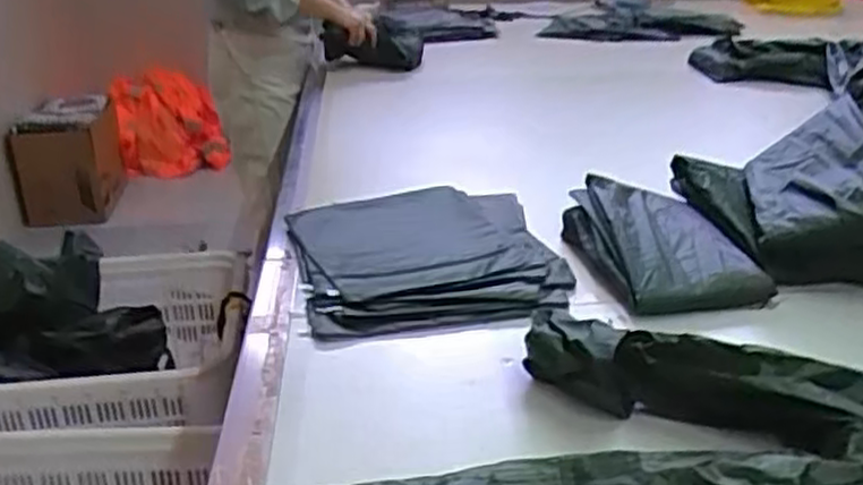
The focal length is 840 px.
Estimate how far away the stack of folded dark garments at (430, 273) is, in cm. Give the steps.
Edge pixels: (306, 310), (575, 277)
True size ≈ 36.3 cm
Size in the image = √((575 - 306)² + (310 - 277)²) = 271 px
Distance = focal length · true size / size in the image = 840 · 36.3 / 271 = 112.5 cm
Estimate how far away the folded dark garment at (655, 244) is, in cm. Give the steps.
Edge pixels: (588, 173), (738, 307)
True size ≈ 26.2 cm
Size in the image = √((738 - 588)² + (307 - 173)²) = 201 px
Distance = focal length · true size / size in the image = 840 · 26.2 / 201 = 109.5 cm
